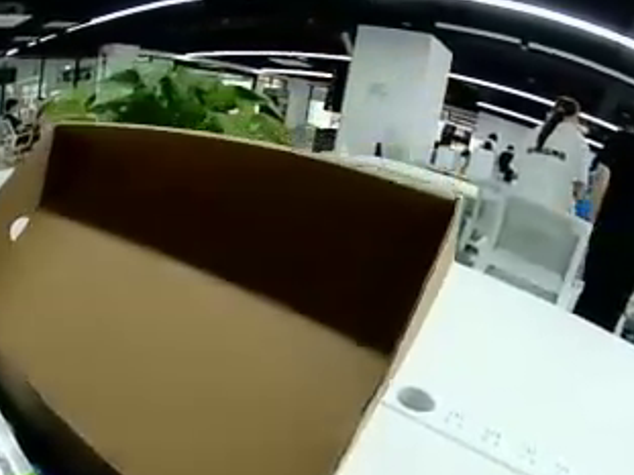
camera to the spot at x=243, y=402 distance pls -> ~17 centimetres
Which sits closer to the camera, the spot at x=241, y=376 or the spot at x=579, y=74, in this frame? -> the spot at x=241, y=376
How much distance lies between the spot at x=111, y=27 and the spot at x=241, y=376, point to point? -> ~705 centimetres
280 centimetres — is the spot at x=382, y=70 closer than that to the camera? (yes/no) -> no
Please report the distance between the lens and the spot at x=412, y=139. -> ~533 centimetres
depth of the spot at x=111, y=27 -> ~555 centimetres
Determine whether the spot at x=425, y=80 is located at a distance greater than 1000 centimetres from the camera. (yes/no) -> no
Between the spot at x=579, y=74 and the spot at x=243, y=402, what's the distance? -> ~611 centimetres
